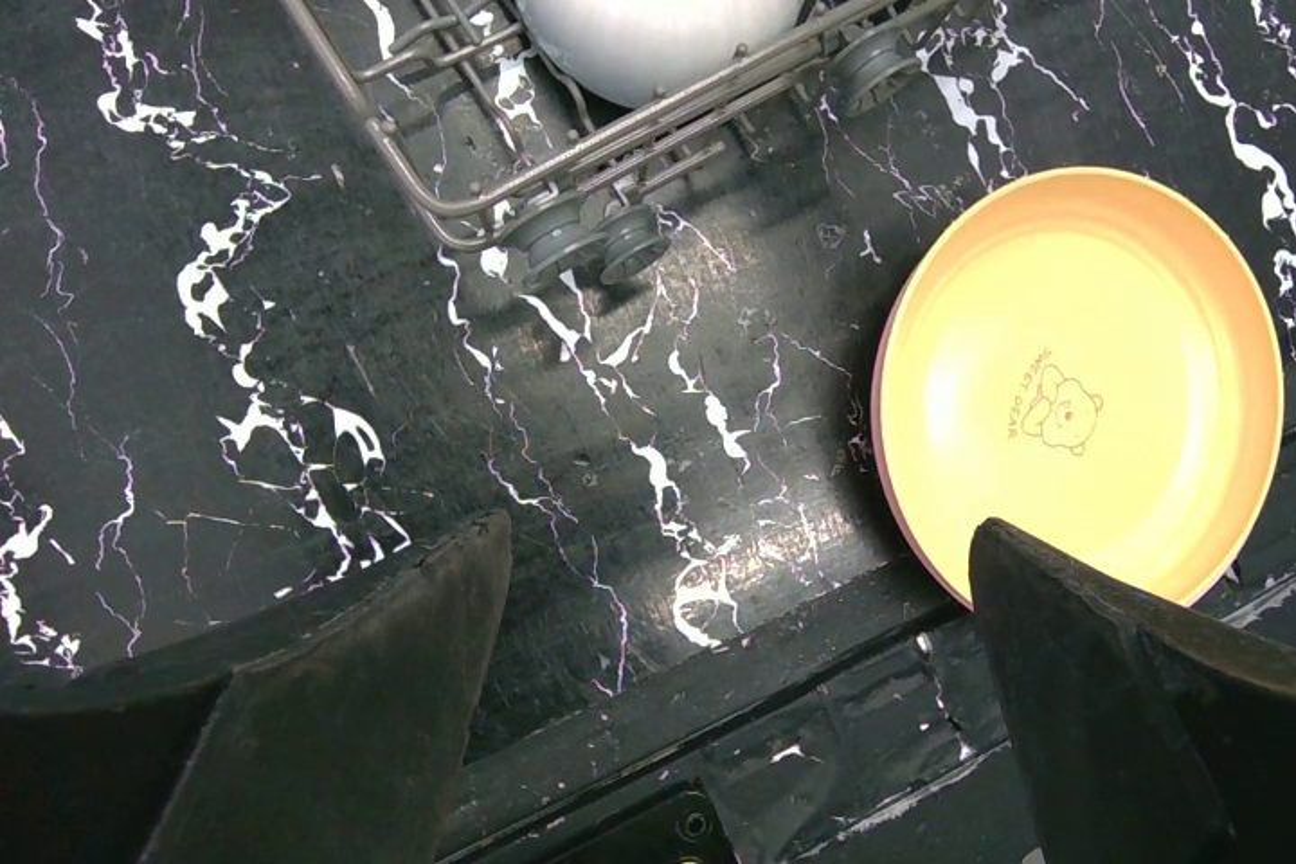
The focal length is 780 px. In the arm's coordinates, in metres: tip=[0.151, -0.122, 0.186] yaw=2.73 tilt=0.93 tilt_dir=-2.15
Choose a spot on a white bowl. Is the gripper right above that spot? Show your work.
White bowl: pixel (632, 45)
Going straight down, the gripper lands at: (646, 497)
Error right in the picture ≈ -0.012 m
Error up in the picture ≈ 0.164 m
Picture right, in the arm's axes = (cos(yaw), sin(yaw)) = (cos(2.73), sin(2.73)) = (-0.916, 0.400)
Picture up, in the arm's axes = (-sin(yaw), cos(yaw)) = (-0.400, -0.916)
Move = error right × picture right + error up × picture up = -0.012 × (-0.916, 0.400) + 0.164 × (-0.400, -0.916) = (-0.055, -0.155) m
Target = tip + move = (0.151, -0.122) + (-0.055, -0.155) = (0.096, -0.277) m
Length of the move = √((-0.055)² + (-0.155)²) = 0.164 m
Lined up (within 0.02 m)? 0.164 ≥ 0.02, so no
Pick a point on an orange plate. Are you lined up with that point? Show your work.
Orange plate: pixel (1079, 368)
Going straight down, the gripper lands at: (646, 497)
Error right in the picture ≈ 0.192 m
Error up in the picture ≈ 0.059 m
Picture right, in the arm's axes = (cos(yaw), sin(yaw)) = (cos(2.73), sin(2.73)) = (-0.916, 0.400)
Picture up, in the arm's axes = (-sin(yaw), cos(yaw)) = (-0.400, -0.916)
Move = error right × picture right + error up × picture up = 0.192 × (-0.916, 0.400) + 0.059 × (-0.400, -0.916) = (-0.199, 0.023) m
Target = tip + move = (0.151, -0.122) + (-0.199, 0.023) = (-0.048, -0.099) m
Length of the move = √((-0.199)² + 0.023²) = 0.200 m
Lined up (within 0.02 m)? 0.200 ≥ 0.02, so no
